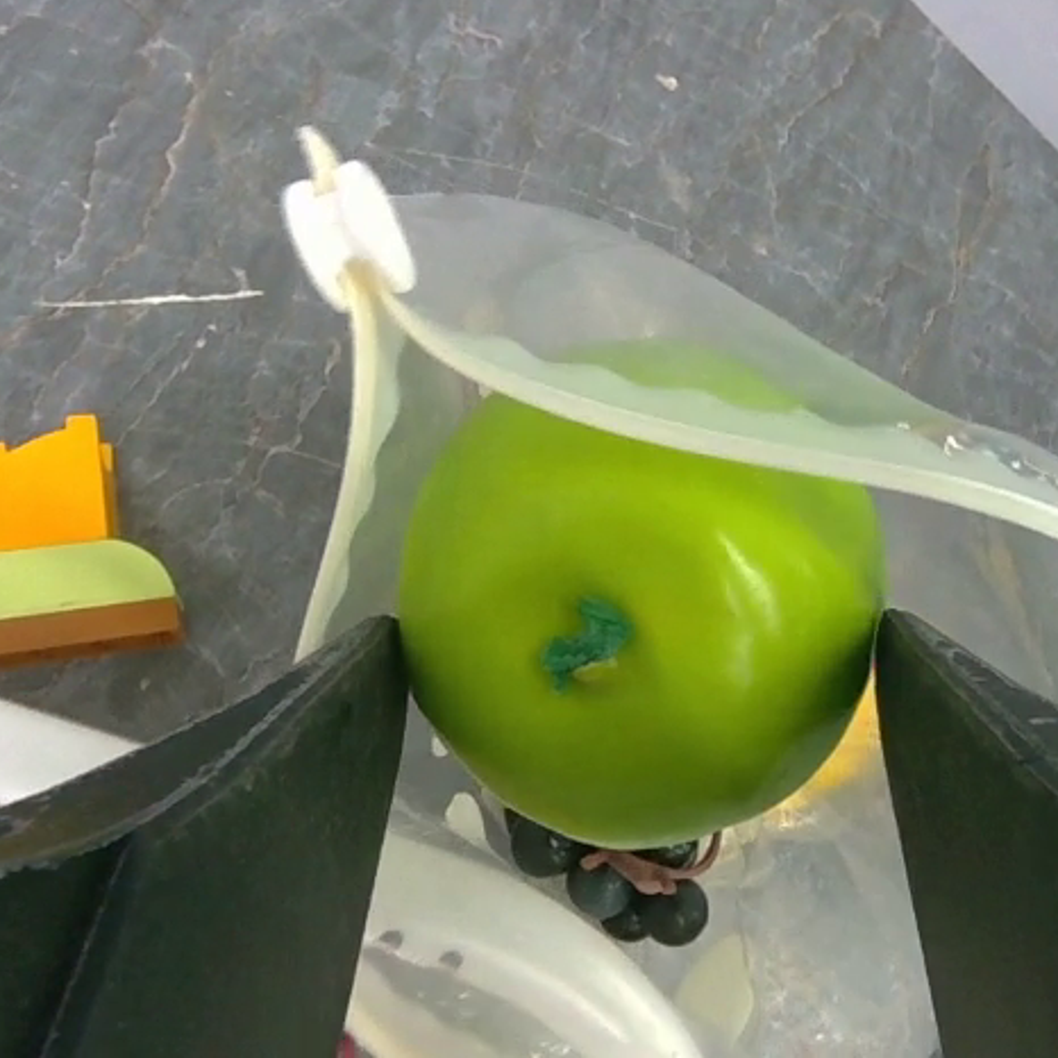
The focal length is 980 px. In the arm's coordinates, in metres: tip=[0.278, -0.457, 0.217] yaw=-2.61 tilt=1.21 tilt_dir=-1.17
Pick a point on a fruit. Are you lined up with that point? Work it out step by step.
Fruit: pixel (639, 598)
Going straight down, the gripper lands at: (638, 638)
Gap right in the image ≈ -0.009 m
Gap up in the image ≈ 0.000 m
Image right, in the arm's axes = (cos(yaw), sin(yaw)) = (cos(-2.61), sin(-2.61)) = (-0.862, -0.507)
Image up, in the arm's axes = (-sin(yaw), cos(yaw)) = (0.507, -0.862)
Move = gap right * image right + gap up * image up = -0.009 * (-0.862, -0.507) + 0.000 * (0.507, -0.862) = (0.008, 0.005) m
Goal = tip + move = (0.278, -0.457) + (0.008, 0.005) = (0.286, -0.452) m
Distance to move = sqrt(0.008^2 + 0.005^2) = 0.009 m
Lined up (within 0.02 m)? 0.009 < 0.02, so yes
